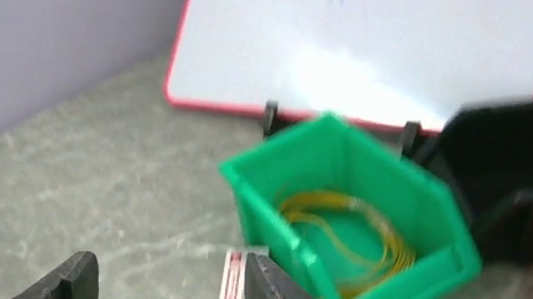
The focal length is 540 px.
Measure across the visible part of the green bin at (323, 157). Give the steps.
Physical size ≈ 18.9 cm
Edges: (260, 144), (444, 293)
Apparent size = √((444 − 260)² + (293 − 144)²) = 237 px
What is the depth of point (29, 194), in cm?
63.7
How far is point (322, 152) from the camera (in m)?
0.498
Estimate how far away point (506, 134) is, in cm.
46.5
